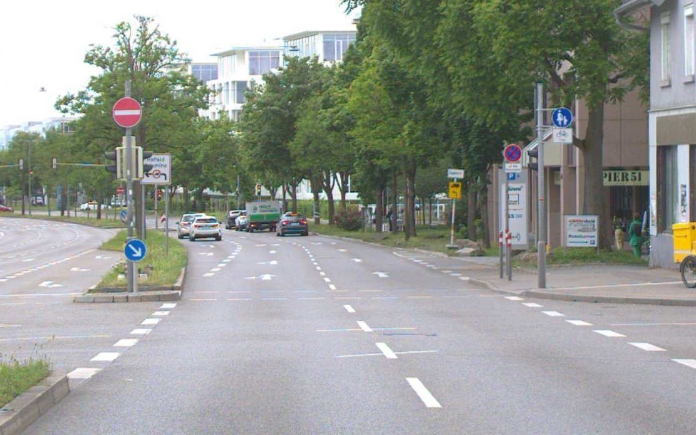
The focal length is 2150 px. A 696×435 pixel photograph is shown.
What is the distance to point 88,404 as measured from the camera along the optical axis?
1706 centimetres

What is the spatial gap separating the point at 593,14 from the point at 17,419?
43231 mm

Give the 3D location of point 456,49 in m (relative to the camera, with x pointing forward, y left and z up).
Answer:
(59.92, -3.03, 4.66)

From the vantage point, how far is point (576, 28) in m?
63.6

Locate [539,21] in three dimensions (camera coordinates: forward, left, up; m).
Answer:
(56.90, -5.05, 5.15)

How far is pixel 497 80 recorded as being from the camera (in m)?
58.2

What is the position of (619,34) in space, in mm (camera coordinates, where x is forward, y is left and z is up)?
(59348, -7484, 5025)

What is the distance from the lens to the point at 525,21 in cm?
5645

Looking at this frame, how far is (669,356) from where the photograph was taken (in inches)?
932

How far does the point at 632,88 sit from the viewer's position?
193ft

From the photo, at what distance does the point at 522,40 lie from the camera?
56.4 meters

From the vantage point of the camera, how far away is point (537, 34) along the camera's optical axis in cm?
5679

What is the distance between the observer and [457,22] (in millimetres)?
60358
